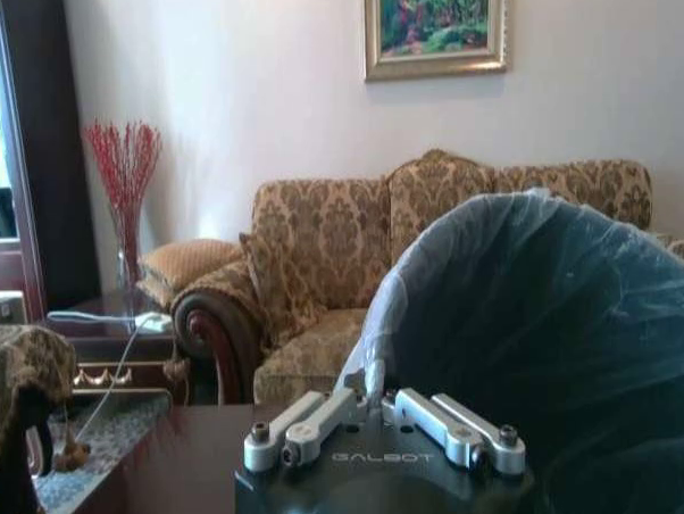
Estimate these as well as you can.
What depth does the camera see the surface at (414,407) at? Roughly is fine.
I'd estimate 19 centimeters.
Quick one: the surface at (370,282) or the bin near (552,325), which is farther out from the camera?
the surface at (370,282)
Could you tell me how far apart the bin near (552,325) and the surface at (302,11) really are? Roughly is fine.
I'd say 222 centimeters.
What depth would a depth sensor at the camera report for the surface at (636,56)? Roughly is fine.
Estimated at 200 centimeters.
Estimate how far the surface at (636,56) lies from the surface at (444,17) in the physical scene. Roughly is fine.
Estimated: 107 centimeters.
How far off is the surface at (522,71) from the surface at (370,282)? Roughly is fine.
That's roughly 126 centimeters.
